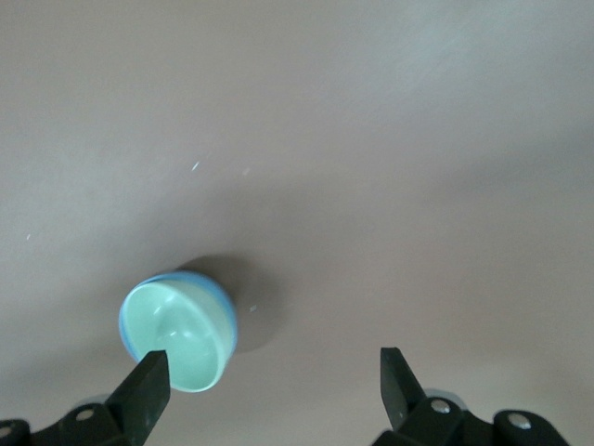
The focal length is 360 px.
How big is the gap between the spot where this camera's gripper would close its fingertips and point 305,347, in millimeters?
306

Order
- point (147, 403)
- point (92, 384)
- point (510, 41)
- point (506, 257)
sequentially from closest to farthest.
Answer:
1. point (147, 403)
2. point (510, 41)
3. point (506, 257)
4. point (92, 384)

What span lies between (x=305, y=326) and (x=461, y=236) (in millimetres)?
212

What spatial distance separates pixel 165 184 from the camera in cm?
40.8

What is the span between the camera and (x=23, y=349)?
0.49 m

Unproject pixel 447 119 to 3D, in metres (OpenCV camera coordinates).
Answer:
(0.152, -0.107, 0.366)

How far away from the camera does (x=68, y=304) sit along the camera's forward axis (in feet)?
1.51

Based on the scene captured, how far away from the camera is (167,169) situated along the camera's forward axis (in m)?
0.40

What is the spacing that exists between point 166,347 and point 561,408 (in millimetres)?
495

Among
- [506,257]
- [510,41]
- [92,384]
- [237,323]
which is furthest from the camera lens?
[92,384]

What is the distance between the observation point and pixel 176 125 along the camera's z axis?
38.9 centimetres

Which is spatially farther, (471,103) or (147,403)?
(471,103)

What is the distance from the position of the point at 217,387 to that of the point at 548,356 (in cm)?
42.0

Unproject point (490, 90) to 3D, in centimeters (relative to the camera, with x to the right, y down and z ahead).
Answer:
(19.1, -13.3, 35.5)

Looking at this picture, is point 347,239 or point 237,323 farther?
point 237,323

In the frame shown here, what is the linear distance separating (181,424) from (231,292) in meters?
0.23

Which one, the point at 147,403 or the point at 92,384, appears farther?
the point at 92,384

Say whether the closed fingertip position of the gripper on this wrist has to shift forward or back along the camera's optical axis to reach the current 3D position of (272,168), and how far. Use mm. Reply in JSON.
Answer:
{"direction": "forward", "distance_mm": 231}

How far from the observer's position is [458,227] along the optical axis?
39.6 cm

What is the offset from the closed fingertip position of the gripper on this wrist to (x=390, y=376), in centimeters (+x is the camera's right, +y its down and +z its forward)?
(4.4, -0.4, -3.2)

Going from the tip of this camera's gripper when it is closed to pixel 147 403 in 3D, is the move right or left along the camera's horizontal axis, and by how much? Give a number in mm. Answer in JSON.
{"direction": "left", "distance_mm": 43}

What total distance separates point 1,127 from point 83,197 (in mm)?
116

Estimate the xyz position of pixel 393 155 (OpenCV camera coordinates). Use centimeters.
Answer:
(10.0, -7.3, 38.0)

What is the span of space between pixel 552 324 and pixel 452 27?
0.35 meters

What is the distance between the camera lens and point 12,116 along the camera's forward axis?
0.40 m

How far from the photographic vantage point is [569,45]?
339mm

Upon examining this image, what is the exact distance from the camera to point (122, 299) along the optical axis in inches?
17.88
